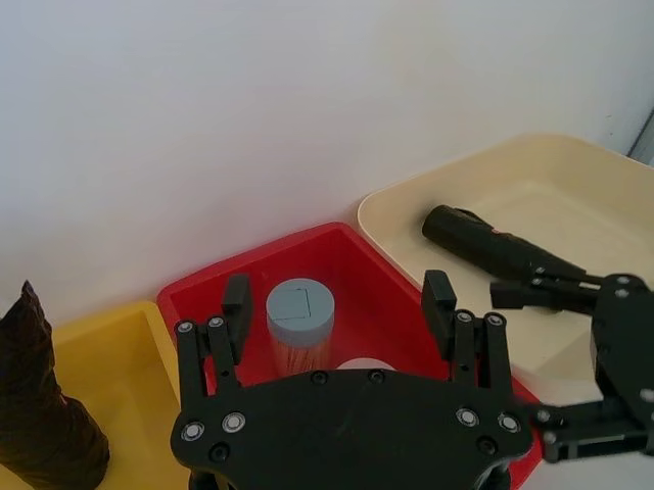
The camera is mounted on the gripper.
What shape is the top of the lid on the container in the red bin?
Round
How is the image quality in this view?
Somewhat soft and grainy
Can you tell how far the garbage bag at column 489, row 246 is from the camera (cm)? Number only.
42.4
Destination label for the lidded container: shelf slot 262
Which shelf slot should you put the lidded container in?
The lidded container should go in shelf slot 262.
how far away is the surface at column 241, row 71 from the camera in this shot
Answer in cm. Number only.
27.3
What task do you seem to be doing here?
Picking or sorting items in bins
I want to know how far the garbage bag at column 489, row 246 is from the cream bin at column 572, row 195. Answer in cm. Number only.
20.8
